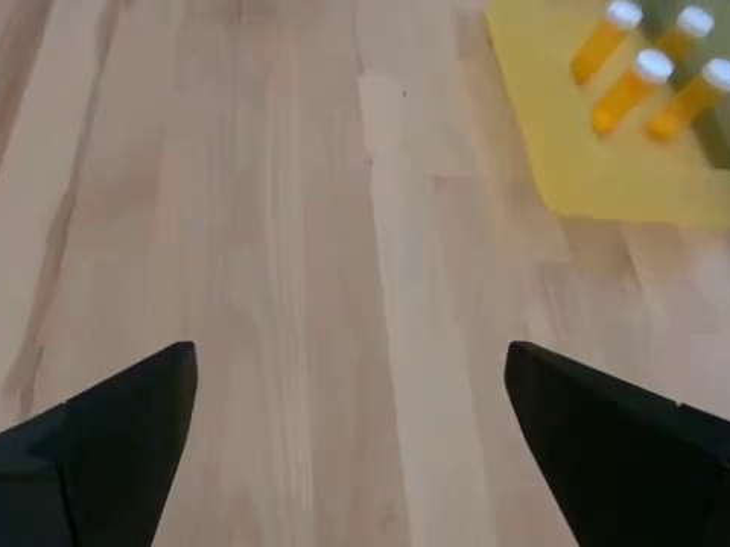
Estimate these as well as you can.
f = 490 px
Question: If the camera image were accidentally flipped horizontally twice, which side of the gripper would the bottle at (718, 81) be on, right or left?
Answer: Right

Question: If the bottle at (718, 81) were pushed sideways toward the image's middle, would it go left or right?
Answer: Left

